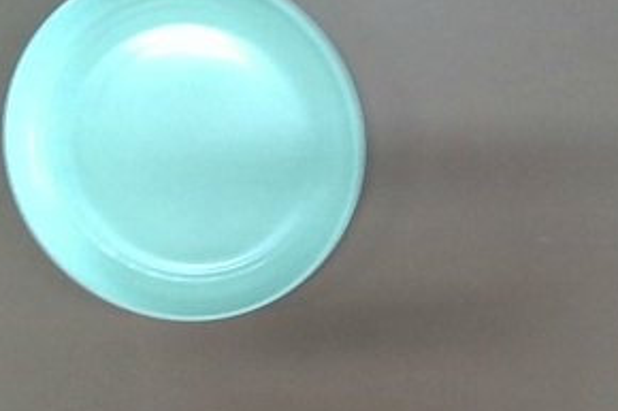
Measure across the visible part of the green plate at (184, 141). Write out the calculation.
Actual span: about 20.1 cm
Edges: (3, 142), (365, 142)
Apparent span = 365 - 3 = 362 px
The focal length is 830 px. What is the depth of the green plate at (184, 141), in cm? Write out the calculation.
Depth = focal length * actual span / apparent span = 830 * 20.1 / 362 = 46.1 cm
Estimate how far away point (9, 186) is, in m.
0.490
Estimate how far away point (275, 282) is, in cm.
48.3
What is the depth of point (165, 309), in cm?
48.5
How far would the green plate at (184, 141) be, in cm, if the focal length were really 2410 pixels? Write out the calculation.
Depth = focal length * actual span / apparent span = 2410 * 20.1 / 362 = 133.8 cm
